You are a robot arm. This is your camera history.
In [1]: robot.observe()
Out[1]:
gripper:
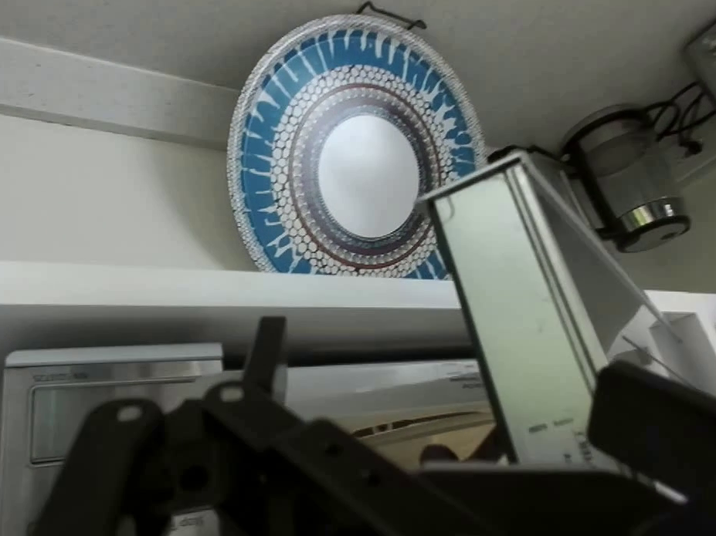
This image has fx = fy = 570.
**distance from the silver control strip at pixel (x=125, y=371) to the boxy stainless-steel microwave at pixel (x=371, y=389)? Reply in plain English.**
Roughly 14.9 cm.

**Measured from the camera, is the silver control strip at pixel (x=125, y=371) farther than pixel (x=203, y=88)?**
No.

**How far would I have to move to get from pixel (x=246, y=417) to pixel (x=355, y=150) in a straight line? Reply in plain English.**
Looks like 67.7 cm.

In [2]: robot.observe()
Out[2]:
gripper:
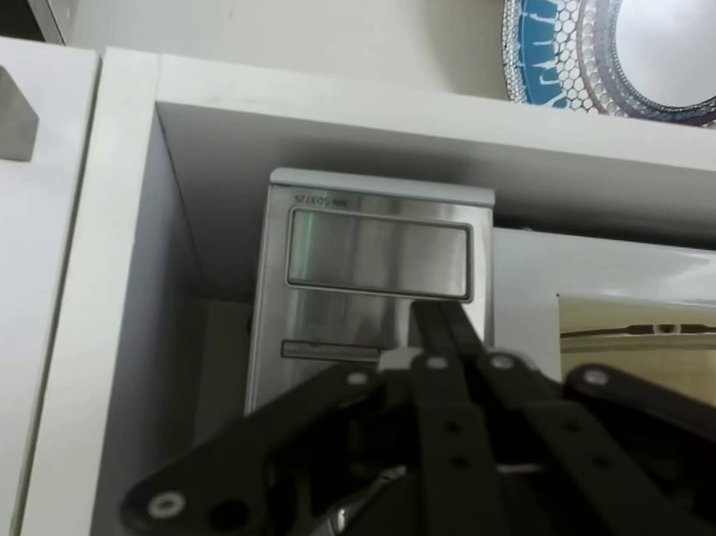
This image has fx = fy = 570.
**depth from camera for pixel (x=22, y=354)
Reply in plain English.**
Pixel (x=22, y=354) sits about 16.9 cm away.

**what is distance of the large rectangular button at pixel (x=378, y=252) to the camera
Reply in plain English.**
Around 20.8 cm.

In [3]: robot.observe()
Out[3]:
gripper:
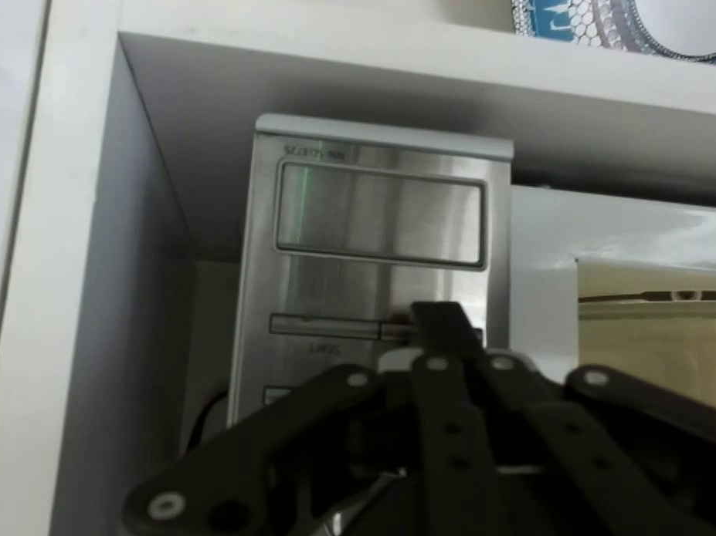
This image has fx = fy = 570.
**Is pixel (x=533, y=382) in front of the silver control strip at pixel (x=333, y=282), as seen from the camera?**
Yes.

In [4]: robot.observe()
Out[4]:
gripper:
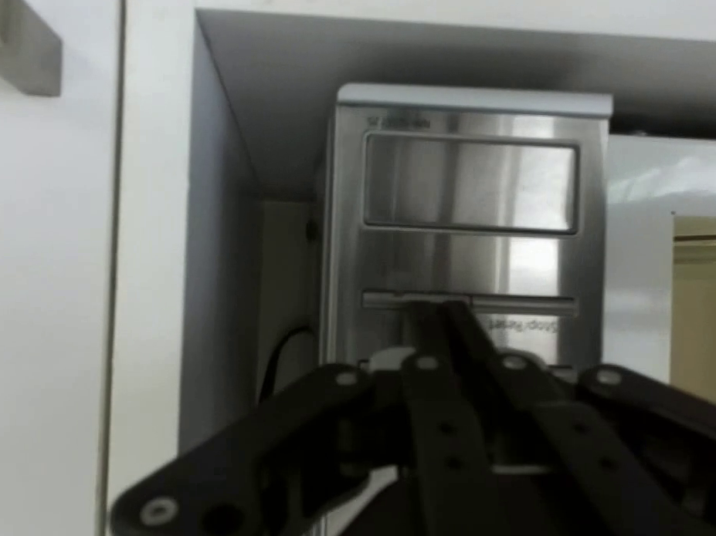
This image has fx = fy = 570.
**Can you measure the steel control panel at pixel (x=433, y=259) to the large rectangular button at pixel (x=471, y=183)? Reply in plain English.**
Roughly 2.6 cm.

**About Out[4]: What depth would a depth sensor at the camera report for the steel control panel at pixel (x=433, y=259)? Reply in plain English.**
The depth is 17.7 cm.

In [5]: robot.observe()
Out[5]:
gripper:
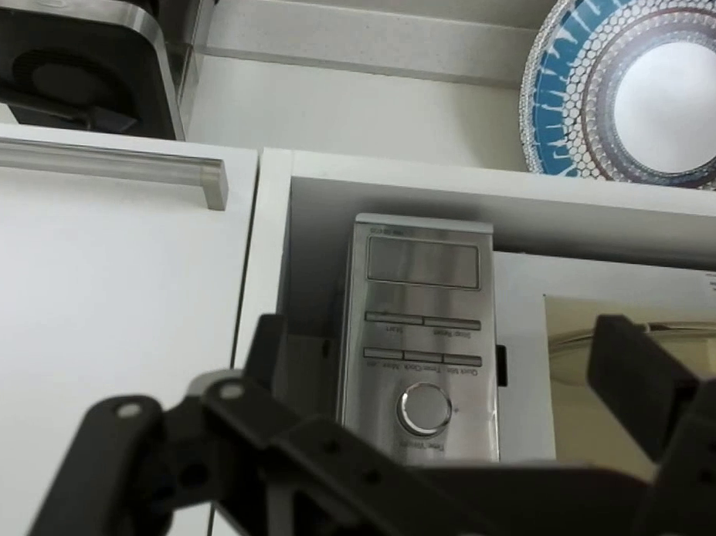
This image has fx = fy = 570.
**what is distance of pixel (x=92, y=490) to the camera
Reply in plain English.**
8.5 cm.

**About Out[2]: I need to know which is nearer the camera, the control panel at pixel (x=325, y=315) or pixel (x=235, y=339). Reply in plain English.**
Pretty sure it's the control panel at pixel (x=325, y=315).

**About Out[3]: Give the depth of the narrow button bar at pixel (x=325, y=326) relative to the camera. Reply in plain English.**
About 17.4 cm from the camera.

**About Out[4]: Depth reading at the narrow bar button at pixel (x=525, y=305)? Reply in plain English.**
About 17.8 cm from the camera.

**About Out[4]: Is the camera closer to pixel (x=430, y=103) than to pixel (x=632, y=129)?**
Yes.

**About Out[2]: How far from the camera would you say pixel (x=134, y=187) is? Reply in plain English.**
Maybe 18.6 cm.

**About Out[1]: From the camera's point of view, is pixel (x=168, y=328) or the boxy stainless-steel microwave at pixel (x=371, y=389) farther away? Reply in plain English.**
Farther: the boxy stainless-steel microwave at pixel (x=371, y=389)

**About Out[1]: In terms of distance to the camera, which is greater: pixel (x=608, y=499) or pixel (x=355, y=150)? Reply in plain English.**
Pixel (x=355, y=150) lies farther out.

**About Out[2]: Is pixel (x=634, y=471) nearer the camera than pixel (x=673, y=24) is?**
Yes.

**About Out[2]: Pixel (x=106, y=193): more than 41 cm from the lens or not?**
No.

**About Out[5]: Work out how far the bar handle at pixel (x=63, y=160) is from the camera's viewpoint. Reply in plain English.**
Maybe 29.9 cm.

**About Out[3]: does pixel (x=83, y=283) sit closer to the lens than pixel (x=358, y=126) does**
Yes.

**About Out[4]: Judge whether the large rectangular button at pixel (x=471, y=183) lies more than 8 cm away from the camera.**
Yes.

